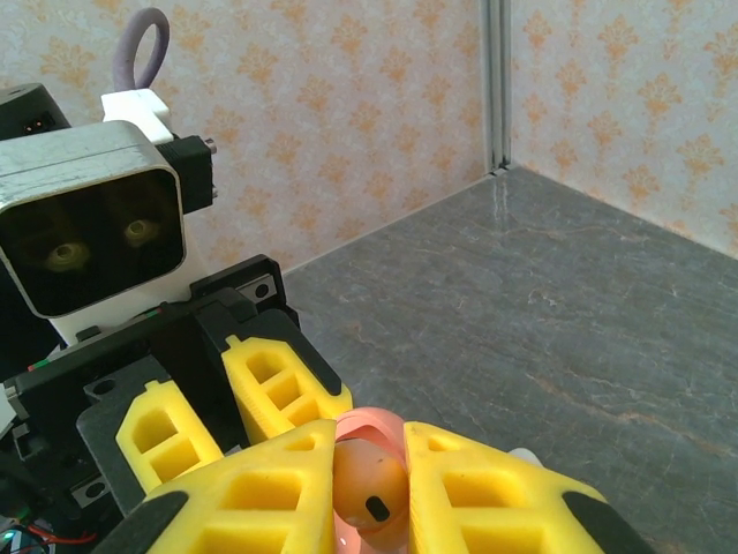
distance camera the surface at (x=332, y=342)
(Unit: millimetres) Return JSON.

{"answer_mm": 571}

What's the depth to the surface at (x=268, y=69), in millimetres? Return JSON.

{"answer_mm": 632}

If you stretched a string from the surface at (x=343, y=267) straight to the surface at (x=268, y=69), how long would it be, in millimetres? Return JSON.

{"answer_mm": 301}

